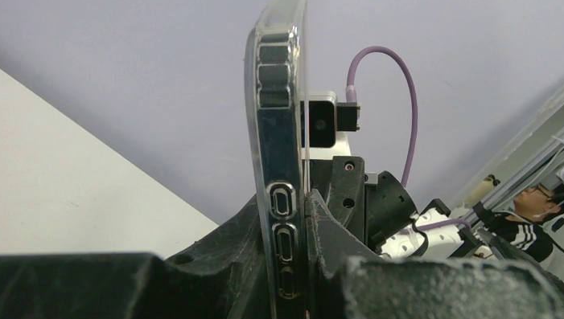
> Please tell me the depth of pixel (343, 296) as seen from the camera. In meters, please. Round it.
Roughly 0.03m.
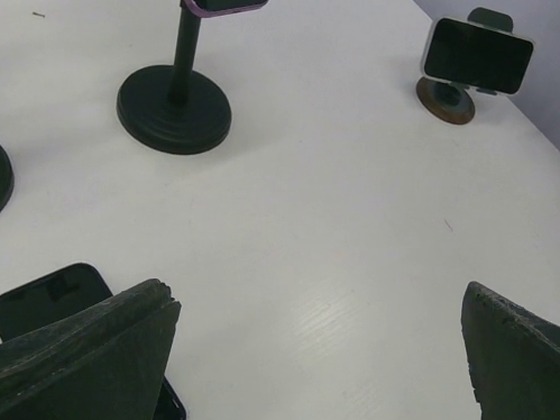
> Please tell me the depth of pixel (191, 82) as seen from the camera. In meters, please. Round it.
Roughly 0.53m.
